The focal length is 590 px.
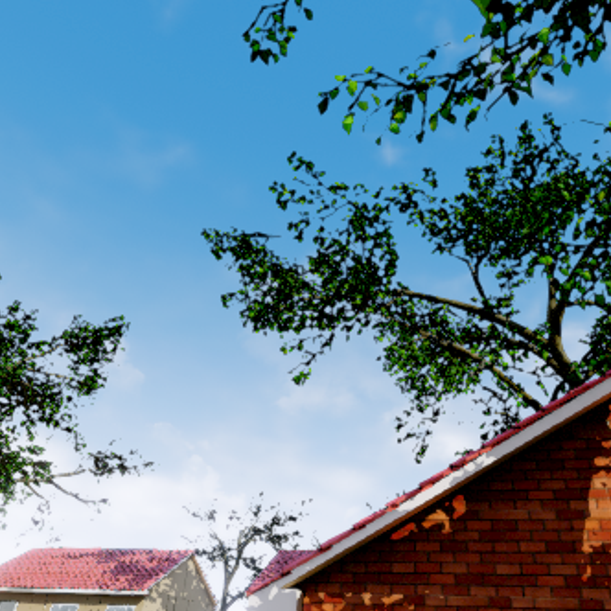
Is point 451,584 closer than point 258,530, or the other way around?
point 451,584

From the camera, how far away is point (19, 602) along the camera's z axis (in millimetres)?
38491

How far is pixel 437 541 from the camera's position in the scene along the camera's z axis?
278 inches

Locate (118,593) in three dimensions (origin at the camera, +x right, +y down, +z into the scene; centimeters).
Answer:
(-1146, 1803, 3624)

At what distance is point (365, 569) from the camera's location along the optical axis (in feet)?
23.4

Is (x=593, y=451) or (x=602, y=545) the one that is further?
(x=593, y=451)

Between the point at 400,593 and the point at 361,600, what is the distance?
486 millimetres

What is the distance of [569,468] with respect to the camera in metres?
7.07

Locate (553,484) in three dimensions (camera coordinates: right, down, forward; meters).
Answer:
(3.11, 2.26, 7.03)

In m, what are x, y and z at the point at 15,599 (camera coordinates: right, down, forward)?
(-18.84, 19.42, 38.71)

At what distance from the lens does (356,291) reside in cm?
2351

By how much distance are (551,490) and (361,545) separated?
247 centimetres

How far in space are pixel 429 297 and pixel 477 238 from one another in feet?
21.2

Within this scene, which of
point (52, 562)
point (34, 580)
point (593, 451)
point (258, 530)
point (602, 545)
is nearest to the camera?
point (602, 545)

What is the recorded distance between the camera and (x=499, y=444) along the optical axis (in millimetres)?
7190

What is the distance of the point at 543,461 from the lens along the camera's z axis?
7210mm

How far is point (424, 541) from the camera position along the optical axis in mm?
7110

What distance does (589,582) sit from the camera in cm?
635

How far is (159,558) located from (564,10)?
1702 inches

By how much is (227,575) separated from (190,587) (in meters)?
27.1

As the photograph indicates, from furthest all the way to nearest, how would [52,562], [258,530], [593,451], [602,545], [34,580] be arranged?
[258,530], [52,562], [34,580], [593,451], [602,545]

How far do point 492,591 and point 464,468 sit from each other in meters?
1.45

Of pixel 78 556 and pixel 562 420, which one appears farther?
pixel 78 556
